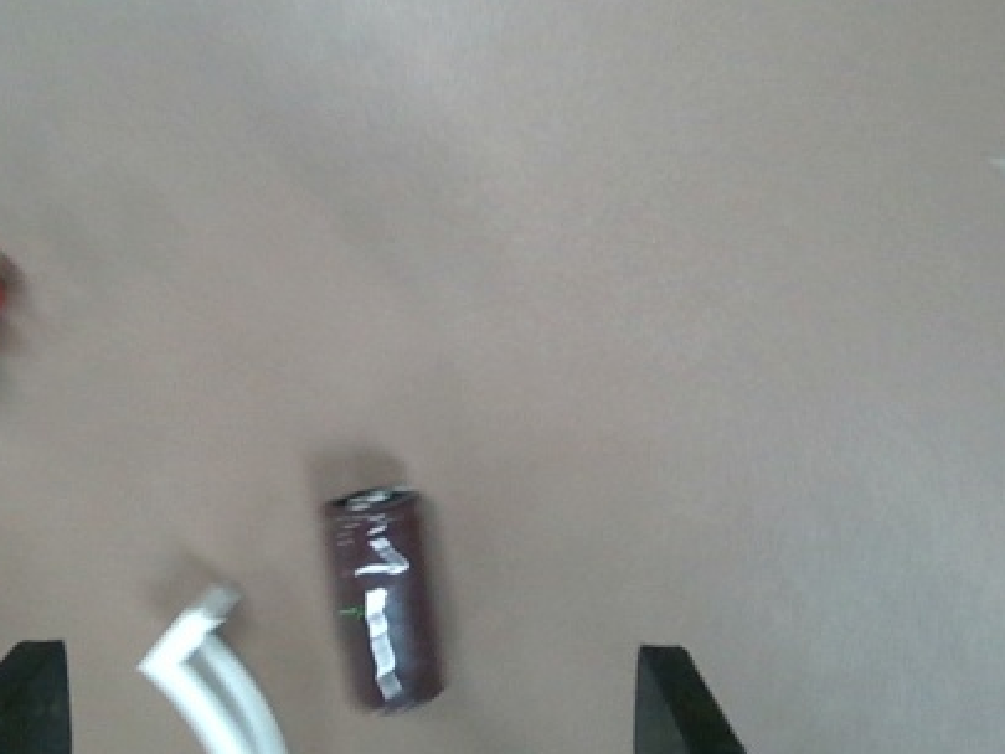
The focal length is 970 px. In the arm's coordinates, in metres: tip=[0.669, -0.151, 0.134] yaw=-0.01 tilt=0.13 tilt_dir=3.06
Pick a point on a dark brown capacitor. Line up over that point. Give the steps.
Dark brown capacitor: pixel (373, 527)
Where the gripper would land: (435, 496)
Error right in the picture ≈ -0.016 m
Error up in the picture ≈ -0.004 m
Picture right, in the arm's axes = (cos(yaw), sin(yaw)) = (cos(-0.01), sin(-0.01)) = (1.000, -0.010)
Picture up, in the arm's axes = (-sin(yaw), cos(yaw)) = (0.010, 1.000)
Move = error right · picture right + error up · picture up = -0.016 · (1.000, -0.010) + (-0.004) · (0.010, 1.000) = (-0.016, -0.004) m
Target = tip + move = (0.669, -0.151) + (-0.016, -0.004) = (0.653, -0.155) m
Length of the move = √((-0.016)² + (-0.004)²) = 0.016 m
Lined up before moving (within 0.02 m)? 0.016 < 0.02, so yes
